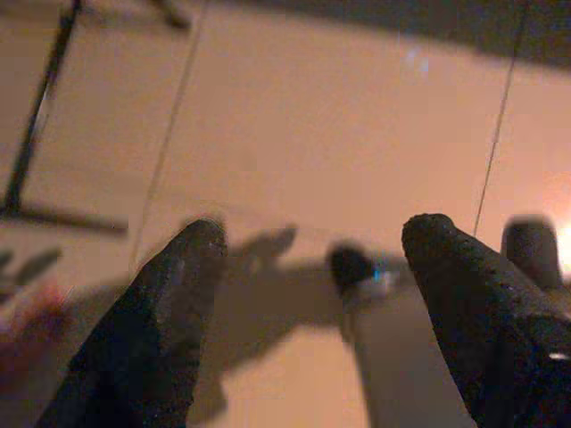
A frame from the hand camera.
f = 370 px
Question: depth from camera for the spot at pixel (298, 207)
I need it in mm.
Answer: 647 millimeters

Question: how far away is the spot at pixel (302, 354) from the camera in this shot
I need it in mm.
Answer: 614 millimeters

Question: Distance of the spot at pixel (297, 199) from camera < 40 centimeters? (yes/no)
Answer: No

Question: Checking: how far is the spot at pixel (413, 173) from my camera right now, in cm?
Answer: 63.4 centimeters

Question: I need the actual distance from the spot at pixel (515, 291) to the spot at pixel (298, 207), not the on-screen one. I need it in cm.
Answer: 58.2 centimeters

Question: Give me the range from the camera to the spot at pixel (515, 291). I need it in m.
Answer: 0.066 meters

